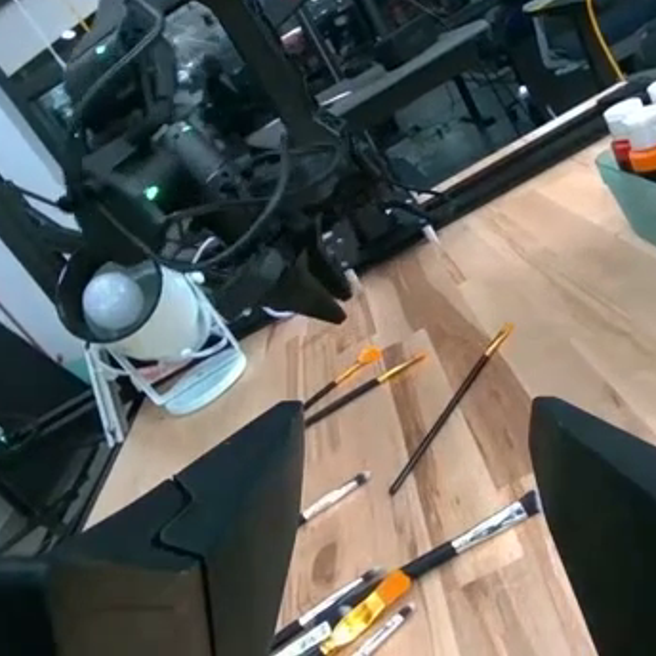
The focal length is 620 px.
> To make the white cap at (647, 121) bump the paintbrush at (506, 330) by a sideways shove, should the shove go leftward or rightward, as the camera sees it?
leftward
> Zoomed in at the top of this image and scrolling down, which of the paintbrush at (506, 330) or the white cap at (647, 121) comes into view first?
the white cap
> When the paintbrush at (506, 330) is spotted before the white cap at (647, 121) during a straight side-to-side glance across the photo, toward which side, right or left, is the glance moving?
right
